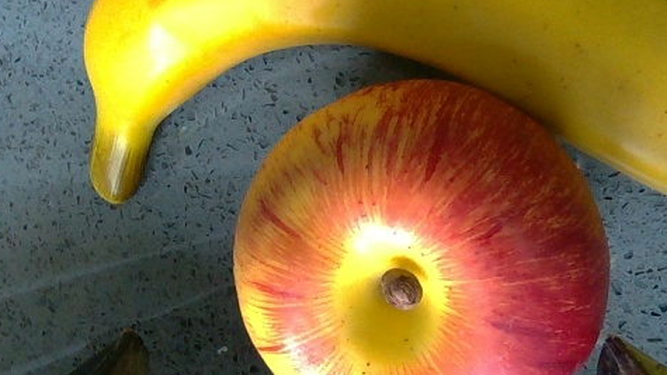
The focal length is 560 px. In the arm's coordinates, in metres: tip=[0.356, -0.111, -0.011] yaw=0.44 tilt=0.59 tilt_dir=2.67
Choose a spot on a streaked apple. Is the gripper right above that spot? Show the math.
Streaked apple: pixel (420, 266)
Spot straight below the gripper: (369, 351)
Offset right in the picture ≈ 0.009 m
Offset up in the picture ≈ 0.017 m
Picture right, in the arm's axes = (cos(yaw), sin(yaw)) = (cos(0.44), sin(0.44)) = (0.905, 0.426)
Picture up, in the arm's axes = (-sin(yaw), cos(yaw)) = (-0.426, 0.905)
Move = offset right * picture right + offset up * picture up = 0.009 * (0.905, 0.426) + 0.017 * (-0.426, 0.905) = (0.001, 0.019) m
Goal = tip + move = (0.356, -0.111) + (0.001, 0.019) = (0.357, -0.092) m
Distance to move = sqrt(0.001^2 + 0.019^2) = 0.019 m
Lined up (within 0.02 m)? 0.019 < 0.02, so yes
